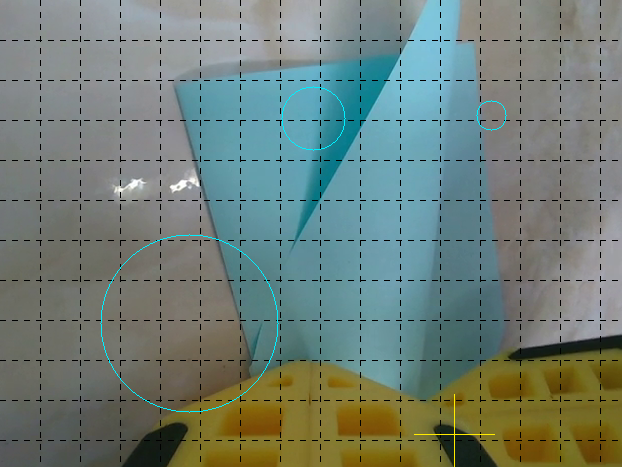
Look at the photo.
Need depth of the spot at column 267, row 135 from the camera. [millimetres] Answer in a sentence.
The camera sees the spot at column 267, row 135 at a depth of 83 millimetres.
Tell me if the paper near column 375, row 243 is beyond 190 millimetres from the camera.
no
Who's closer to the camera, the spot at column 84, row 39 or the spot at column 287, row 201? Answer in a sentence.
Between the spot at column 84, row 39 and the spot at column 287, row 201, the lens is nearest to the spot at column 84, row 39.
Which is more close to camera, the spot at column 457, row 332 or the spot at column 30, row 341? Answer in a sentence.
Of the spot at column 457, row 332 and the spot at column 30, row 341, the lower depth value goes to the spot at column 30, row 341.
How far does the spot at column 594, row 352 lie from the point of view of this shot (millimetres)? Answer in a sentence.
In camera coordinates, the spot at column 594, row 352 has a depth of 95 millimetres.
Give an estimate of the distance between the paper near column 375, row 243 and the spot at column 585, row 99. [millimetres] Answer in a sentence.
The distance separating the paper near column 375, row 243 and the spot at column 585, row 99 is roughly 139 millimetres.
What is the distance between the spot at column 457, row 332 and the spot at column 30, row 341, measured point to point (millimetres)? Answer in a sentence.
The direct distance between the spot at column 457, row 332 and the spot at column 30, row 341 works out to 115 millimetres.
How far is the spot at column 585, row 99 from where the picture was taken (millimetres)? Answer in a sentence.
In camera coordinates, the spot at column 585, row 99 has a depth of 167 millimetres.
